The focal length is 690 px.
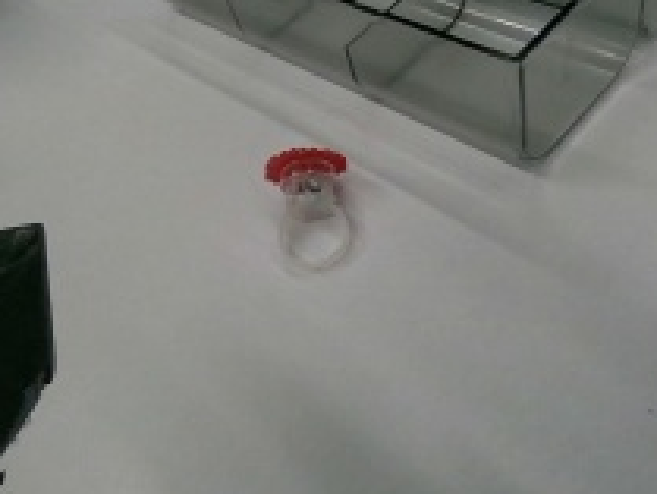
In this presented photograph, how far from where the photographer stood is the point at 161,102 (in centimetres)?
25.3

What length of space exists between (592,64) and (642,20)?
1.10 inches

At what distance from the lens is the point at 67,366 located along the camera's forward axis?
192mm

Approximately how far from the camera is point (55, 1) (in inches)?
12.76

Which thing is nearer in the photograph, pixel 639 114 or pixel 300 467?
pixel 300 467

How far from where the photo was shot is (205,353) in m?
0.183

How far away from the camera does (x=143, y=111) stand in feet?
0.829

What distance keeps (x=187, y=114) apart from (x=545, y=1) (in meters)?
0.129

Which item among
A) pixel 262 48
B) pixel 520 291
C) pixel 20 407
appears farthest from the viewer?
pixel 262 48

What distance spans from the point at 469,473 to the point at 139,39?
0.221 m

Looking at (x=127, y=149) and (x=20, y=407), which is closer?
(x=20, y=407)

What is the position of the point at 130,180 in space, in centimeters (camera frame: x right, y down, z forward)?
(-6.8, -2.3, 23.1)

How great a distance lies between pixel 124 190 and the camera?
0.752ft

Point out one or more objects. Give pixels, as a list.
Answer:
- small ring [312,202]

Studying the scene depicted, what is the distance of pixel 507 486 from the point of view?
0.145m

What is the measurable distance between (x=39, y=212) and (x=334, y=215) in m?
0.108

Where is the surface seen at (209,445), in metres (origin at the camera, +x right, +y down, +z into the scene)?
(-0.029, 0.047, 0.168)

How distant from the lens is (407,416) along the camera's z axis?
0.159m
